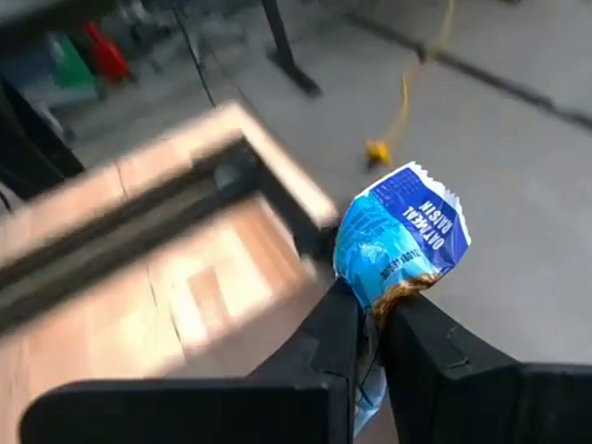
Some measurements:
farther item, point (475, 159) vs the blue bar at pixel (405, 234) ... point (475, 159)
farther item, point (537, 64) vs point (242, 137) ... point (537, 64)
farther item, point (560, 56) vs point (276, 196) ... point (560, 56)
farther item, point (544, 31) vs point (370, 382) ... point (544, 31)
